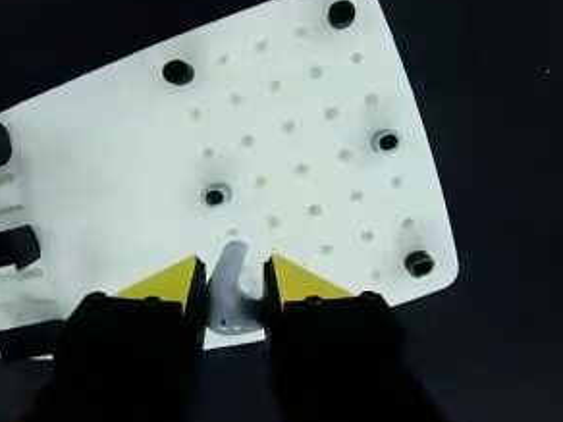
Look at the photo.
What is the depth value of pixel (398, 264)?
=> About 190 millimetres from the camera.
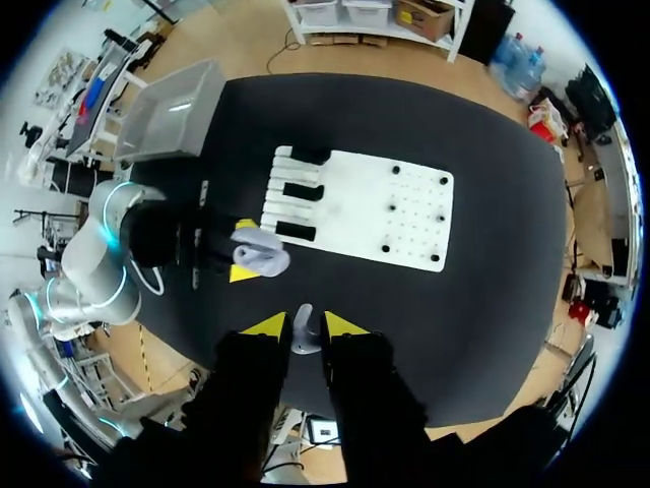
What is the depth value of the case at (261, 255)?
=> About 189 millimetres from the camera.
